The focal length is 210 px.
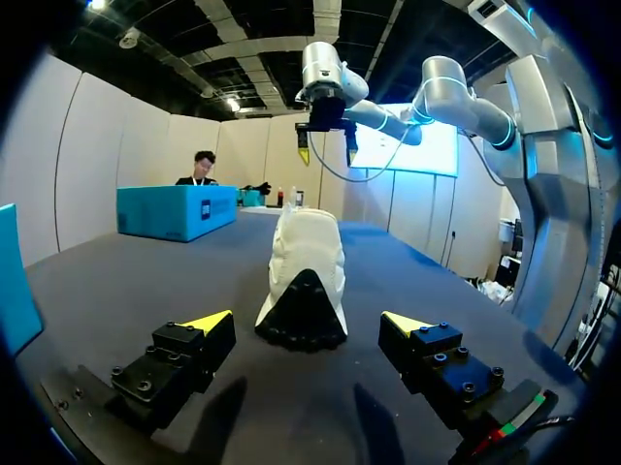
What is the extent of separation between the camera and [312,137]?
2223 mm

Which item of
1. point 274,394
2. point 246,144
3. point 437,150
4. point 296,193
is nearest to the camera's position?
point 274,394

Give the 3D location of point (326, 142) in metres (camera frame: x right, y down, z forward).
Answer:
(0.203, -1.074, 2.157)

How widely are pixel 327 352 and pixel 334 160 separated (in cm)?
222.2

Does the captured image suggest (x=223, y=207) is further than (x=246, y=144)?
No

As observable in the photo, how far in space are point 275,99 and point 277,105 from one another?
284 millimetres

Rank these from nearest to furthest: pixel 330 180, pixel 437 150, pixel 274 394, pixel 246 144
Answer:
pixel 274 394
pixel 437 150
pixel 330 180
pixel 246 144

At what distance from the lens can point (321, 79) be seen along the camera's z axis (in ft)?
1.179

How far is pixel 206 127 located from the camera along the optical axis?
2340mm

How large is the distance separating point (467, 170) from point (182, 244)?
9.139 ft

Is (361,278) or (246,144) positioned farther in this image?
(246,144)

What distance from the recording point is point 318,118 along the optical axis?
0.385 m

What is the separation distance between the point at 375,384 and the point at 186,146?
9.657ft

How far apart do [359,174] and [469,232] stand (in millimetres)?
1578

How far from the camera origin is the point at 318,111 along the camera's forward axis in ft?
1.208

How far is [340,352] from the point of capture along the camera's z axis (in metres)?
0.170

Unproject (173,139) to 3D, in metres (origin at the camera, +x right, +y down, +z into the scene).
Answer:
(-1.725, -1.253, 1.975)

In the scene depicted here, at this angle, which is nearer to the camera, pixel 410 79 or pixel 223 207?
pixel 223 207

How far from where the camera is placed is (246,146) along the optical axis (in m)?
2.515

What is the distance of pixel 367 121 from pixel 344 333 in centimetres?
67.7

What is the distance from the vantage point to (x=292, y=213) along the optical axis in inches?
6.58

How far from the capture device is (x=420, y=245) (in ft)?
6.747

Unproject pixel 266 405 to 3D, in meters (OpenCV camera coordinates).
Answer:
(-0.029, 0.117, 0.105)
